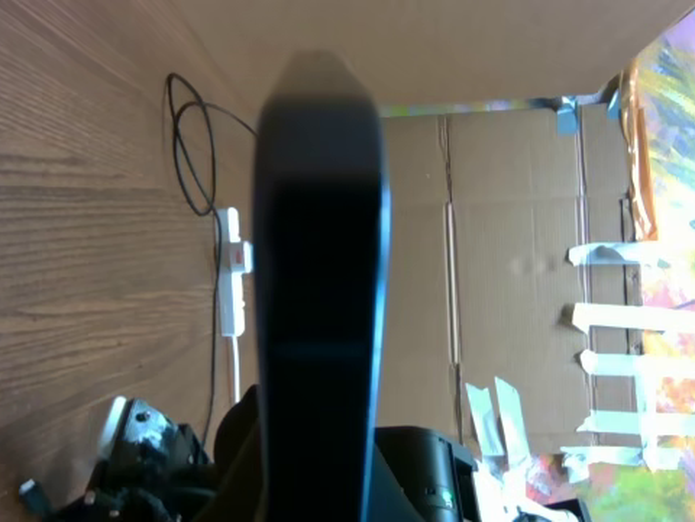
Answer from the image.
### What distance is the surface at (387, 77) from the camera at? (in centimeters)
Approximately 94 cm.

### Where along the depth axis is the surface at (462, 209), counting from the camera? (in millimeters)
Close to 1131 mm.

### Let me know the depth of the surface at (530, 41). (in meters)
About 0.83 m from the camera.

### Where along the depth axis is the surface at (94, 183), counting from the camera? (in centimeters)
Around 40 cm.

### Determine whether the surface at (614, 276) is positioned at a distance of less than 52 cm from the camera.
no

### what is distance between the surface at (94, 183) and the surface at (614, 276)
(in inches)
Best guess: 44 in.

